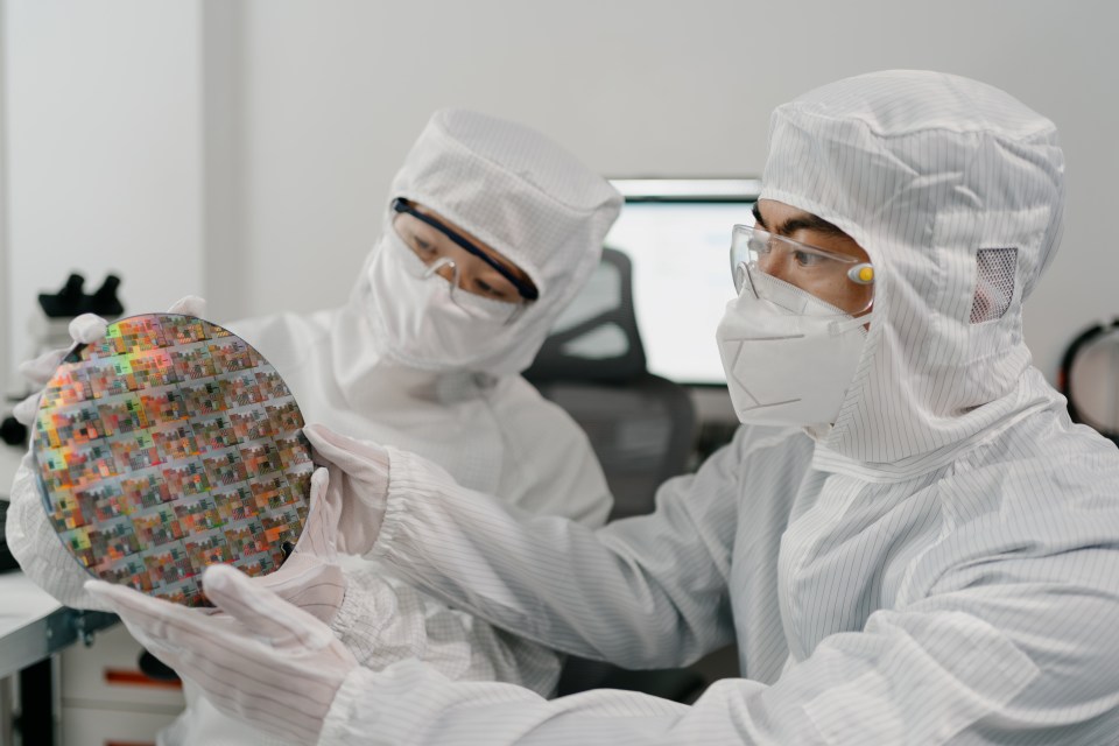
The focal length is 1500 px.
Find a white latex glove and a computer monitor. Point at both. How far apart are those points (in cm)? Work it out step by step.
White latex glove: at (79, 335), depth ≈ 108.4 cm
Computer monitor: at (681, 267), depth ≈ 209.7 cm
Offset across the image ≈ 53.1 cm
Depth offset = 209.7 - 108.4 = 101.3 cm
Straight-line distance = √(offset across the image² + depth offset²) = √(53.1² + 101.3²) = 114.4 cm
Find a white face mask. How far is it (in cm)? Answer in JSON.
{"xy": [788, 354], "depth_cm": 119.9}
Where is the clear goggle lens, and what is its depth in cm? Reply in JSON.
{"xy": [801, 269], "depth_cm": 120.5}
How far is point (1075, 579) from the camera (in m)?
1.061
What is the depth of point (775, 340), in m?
1.206
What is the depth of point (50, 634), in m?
1.318
